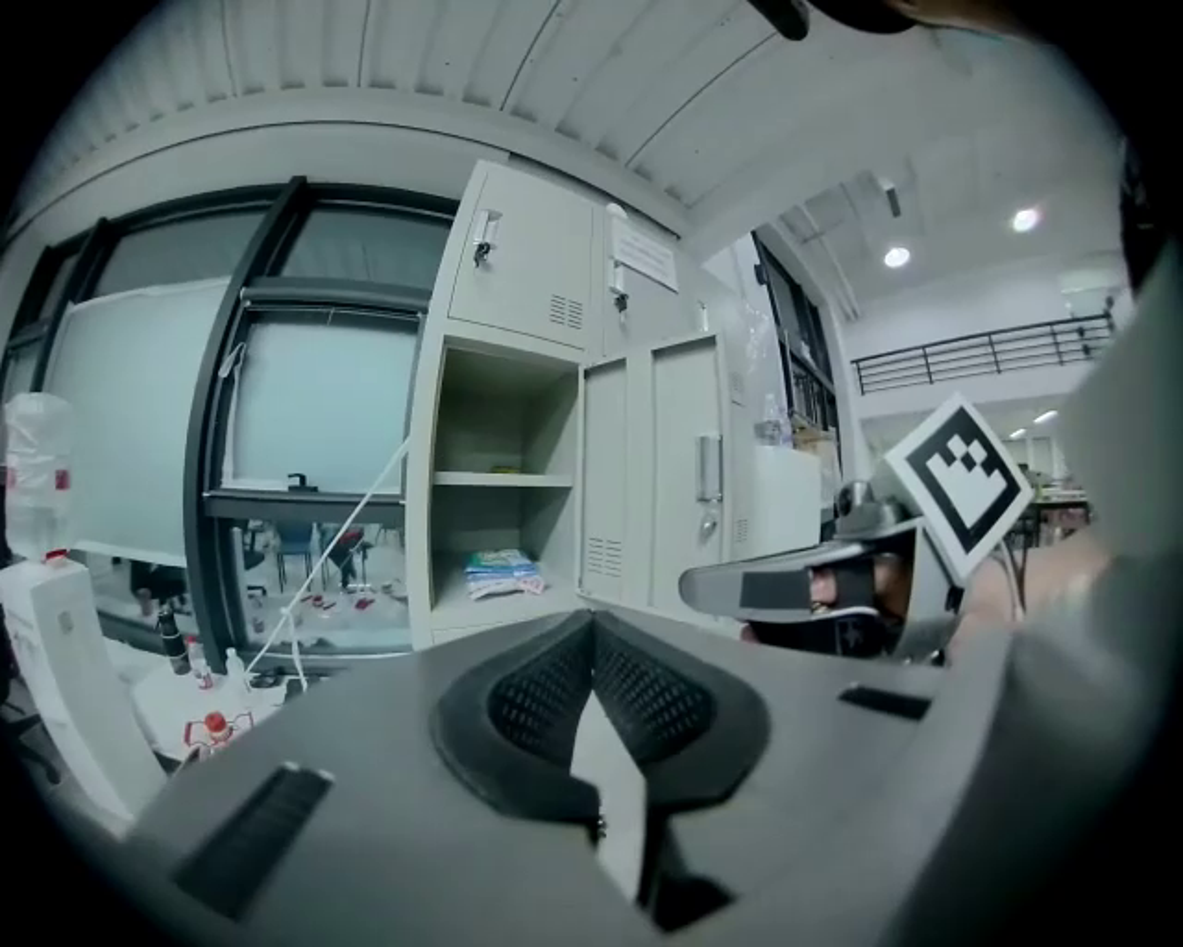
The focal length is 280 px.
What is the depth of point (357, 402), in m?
0.89
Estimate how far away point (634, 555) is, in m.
0.42
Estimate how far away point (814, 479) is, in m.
0.99
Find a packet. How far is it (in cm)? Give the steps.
Pixel: (503, 572)
Edge pixels: (464, 577), (538, 569)
Apparent span = √((538 − 464)² + (577 − 569)²) = 74 px
Physical span ≈ 12.8 cm
Distance = focal length × physical span ÷ apparent span = 280 × 12.8 ÷ 74 = 48.4 cm
